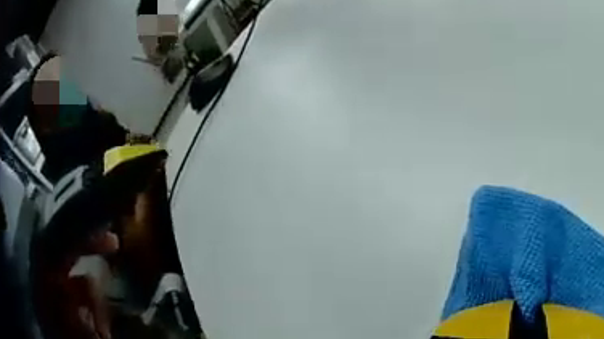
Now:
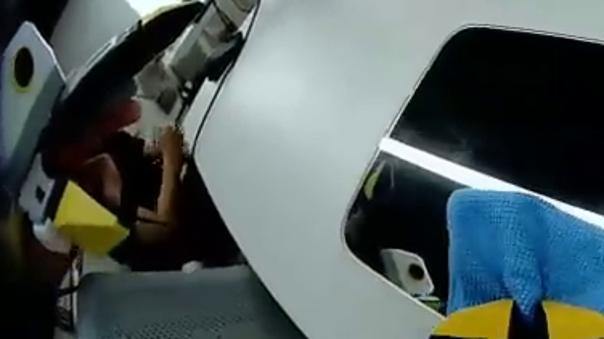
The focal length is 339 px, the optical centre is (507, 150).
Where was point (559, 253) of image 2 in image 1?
moved
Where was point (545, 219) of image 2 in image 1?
moved
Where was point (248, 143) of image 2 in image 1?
[225, 251]
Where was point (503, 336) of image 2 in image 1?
on the gripper
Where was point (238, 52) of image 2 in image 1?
[227, 79]
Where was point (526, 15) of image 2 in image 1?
out of view
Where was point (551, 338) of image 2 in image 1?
on the gripper
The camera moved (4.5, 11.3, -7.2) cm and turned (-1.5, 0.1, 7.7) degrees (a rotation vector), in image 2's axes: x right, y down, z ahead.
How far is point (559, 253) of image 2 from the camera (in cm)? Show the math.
Match in image 1: it moved, so can't triangulate
Depth by eye ≈ 12.0 cm
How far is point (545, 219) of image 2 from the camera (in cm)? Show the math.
Match in image 1: it moved, so can't triangulate
Depth by eye ≈ 12.7 cm
